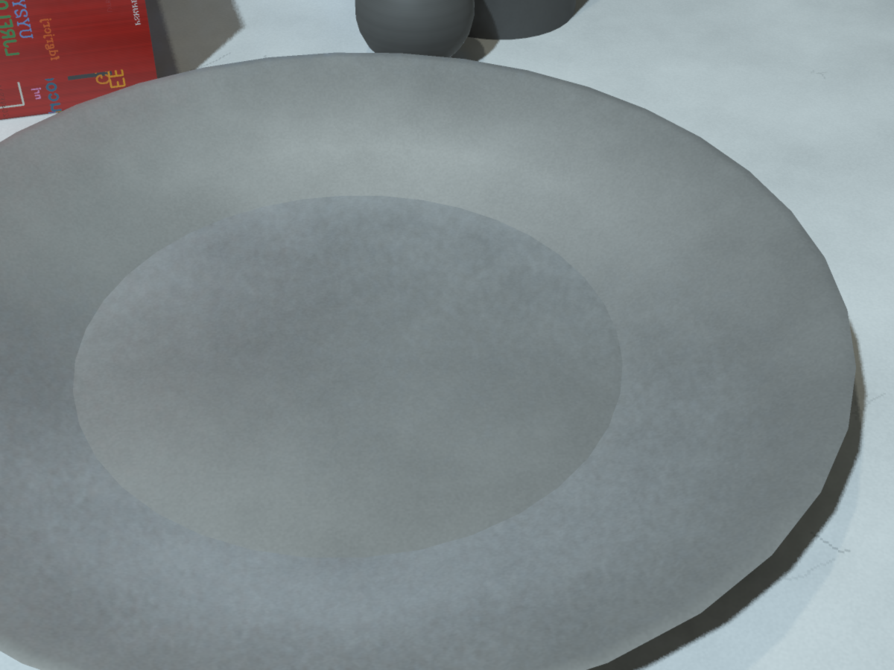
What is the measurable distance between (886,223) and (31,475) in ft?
0.78

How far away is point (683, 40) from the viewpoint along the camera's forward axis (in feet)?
1.39

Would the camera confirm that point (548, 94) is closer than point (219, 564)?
No

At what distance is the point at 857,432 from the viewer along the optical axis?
0.898ft

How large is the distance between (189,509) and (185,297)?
7.2cm

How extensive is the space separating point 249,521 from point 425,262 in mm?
97

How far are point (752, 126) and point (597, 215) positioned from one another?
0.09 m

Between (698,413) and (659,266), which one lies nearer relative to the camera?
(698,413)

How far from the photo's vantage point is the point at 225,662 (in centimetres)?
20.1

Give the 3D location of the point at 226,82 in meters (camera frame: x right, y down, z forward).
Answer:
(-0.065, -0.075, 0.351)

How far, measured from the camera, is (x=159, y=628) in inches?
8.26

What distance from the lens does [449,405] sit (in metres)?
0.27

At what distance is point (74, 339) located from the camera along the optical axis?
0.943 feet

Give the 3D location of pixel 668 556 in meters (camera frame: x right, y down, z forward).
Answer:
(0.041, 0.041, 0.222)

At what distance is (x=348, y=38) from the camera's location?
42.2 cm

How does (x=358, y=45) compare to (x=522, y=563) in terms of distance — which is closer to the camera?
(x=522, y=563)

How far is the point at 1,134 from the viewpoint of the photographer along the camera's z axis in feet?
1.21
